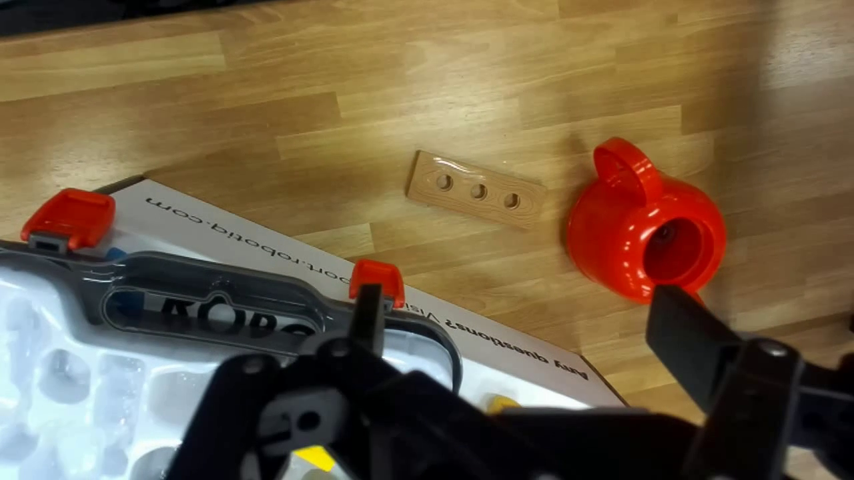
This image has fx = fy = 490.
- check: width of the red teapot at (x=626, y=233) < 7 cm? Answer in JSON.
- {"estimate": false}
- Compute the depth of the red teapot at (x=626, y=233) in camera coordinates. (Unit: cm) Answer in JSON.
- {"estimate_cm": 36.6}
